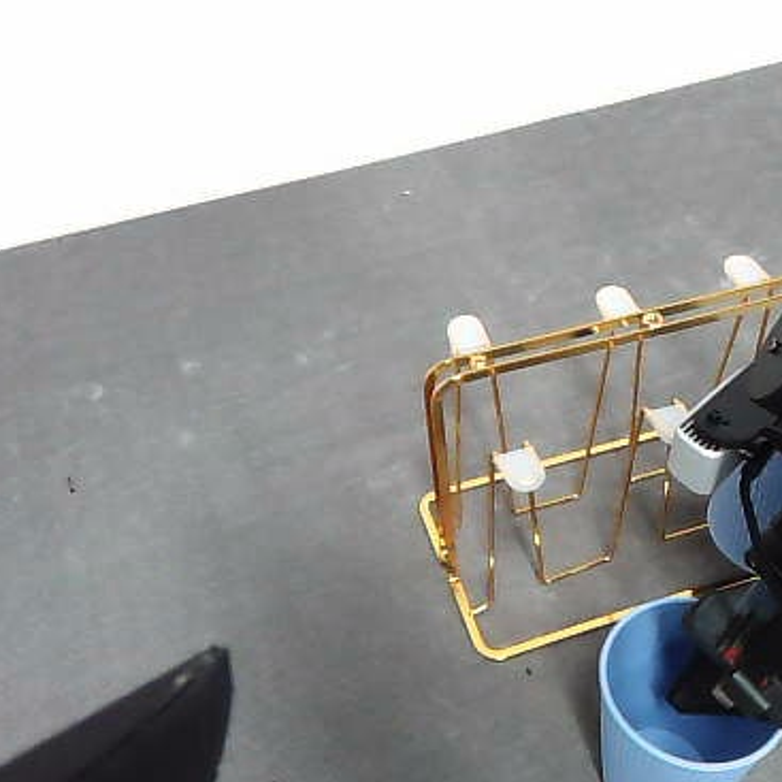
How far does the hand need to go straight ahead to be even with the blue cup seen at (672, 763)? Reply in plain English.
About 21.8 cm along the axis.
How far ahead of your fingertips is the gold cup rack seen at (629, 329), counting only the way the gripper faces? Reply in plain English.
About 36.0 cm along the axis.
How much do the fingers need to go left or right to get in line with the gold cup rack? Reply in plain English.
Something like 5.9 cm right.
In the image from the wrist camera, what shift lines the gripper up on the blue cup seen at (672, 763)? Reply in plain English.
Move 6.7 cm right and 17.8 cm down.
